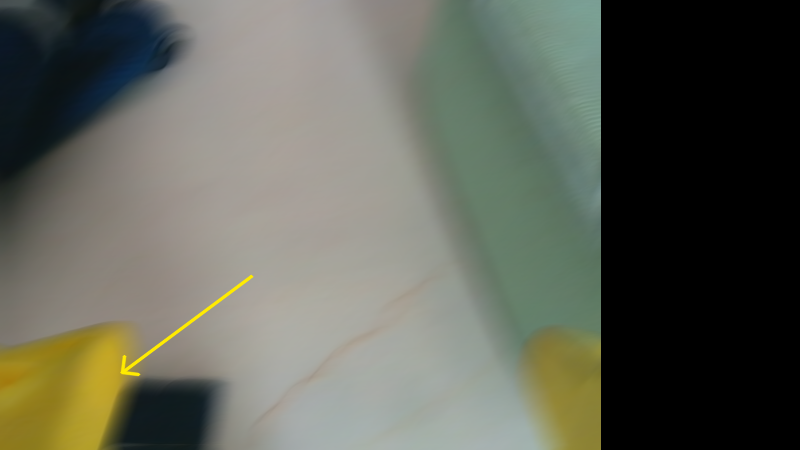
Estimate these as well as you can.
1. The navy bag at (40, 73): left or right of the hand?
Left.
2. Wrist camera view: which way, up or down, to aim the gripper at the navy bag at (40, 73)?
Up.
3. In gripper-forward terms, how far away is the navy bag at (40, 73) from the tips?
12.7 centimetres.
